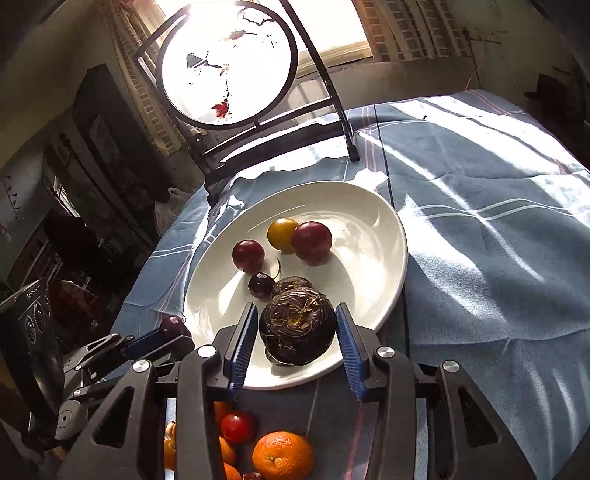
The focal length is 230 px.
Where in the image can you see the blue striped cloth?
(497,258)

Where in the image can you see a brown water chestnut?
(296, 327)

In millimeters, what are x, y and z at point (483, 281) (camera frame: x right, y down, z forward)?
(159, 26, 143)

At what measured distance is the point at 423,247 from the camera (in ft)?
0.654

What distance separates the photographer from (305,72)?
0.824m

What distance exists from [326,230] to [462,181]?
20.0 cm

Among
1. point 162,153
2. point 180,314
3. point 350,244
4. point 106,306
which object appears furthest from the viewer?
point 106,306

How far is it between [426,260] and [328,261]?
0.101 meters

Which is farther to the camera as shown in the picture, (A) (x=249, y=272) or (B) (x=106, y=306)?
(B) (x=106, y=306)

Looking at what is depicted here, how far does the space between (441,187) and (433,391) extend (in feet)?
0.854

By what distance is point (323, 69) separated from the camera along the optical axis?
311 millimetres

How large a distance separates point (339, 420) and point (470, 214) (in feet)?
0.780

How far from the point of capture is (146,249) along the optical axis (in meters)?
2.016

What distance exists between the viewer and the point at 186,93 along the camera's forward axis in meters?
0.356

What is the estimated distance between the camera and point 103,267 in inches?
91.92

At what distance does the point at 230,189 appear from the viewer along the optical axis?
1.656 feet

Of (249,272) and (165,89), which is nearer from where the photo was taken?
(249,272)

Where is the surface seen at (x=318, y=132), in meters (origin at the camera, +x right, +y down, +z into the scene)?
(0.045, -0.242, 0.417)

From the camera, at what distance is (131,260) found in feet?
7.498
